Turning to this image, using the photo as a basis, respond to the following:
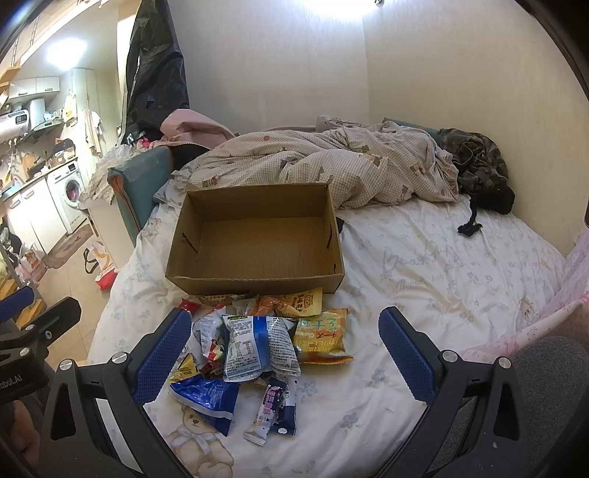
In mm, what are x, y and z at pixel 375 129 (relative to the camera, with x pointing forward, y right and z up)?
(1120, 520, 668)

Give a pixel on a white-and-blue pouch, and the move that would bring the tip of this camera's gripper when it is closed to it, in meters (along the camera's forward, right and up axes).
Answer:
(260, 346), offset (0.120, -0.031, -0.084)

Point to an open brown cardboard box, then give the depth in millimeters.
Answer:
[258,235], 471 millimeters

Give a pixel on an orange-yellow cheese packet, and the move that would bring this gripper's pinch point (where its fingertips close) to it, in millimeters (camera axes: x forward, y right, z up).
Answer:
(324,338), offset (145, 50, -86)

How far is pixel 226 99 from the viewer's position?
1.433m

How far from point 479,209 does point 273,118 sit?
1.527 metres

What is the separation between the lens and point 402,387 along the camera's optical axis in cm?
22.2

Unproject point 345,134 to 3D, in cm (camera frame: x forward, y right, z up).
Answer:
(76.4, 22.5, 41.7)

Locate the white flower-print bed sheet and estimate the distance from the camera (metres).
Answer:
[423, 279], 0.361 metres

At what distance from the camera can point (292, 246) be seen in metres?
0.456

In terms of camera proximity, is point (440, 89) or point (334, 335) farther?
point (440, 89)

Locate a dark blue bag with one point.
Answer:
[206, 399]

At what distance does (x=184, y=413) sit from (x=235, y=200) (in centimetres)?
38.1

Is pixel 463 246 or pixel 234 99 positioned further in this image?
pixel 234 99

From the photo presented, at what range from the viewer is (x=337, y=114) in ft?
5.262

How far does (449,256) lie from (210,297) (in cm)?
49.6

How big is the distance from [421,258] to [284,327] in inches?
12.75

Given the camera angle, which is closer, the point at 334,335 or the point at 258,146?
the point at 334,335

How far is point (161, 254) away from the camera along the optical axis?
0.508 metres

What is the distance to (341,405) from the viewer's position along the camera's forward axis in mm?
220

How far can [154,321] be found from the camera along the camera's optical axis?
1.120 feet

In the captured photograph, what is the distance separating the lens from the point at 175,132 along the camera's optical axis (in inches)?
36.33
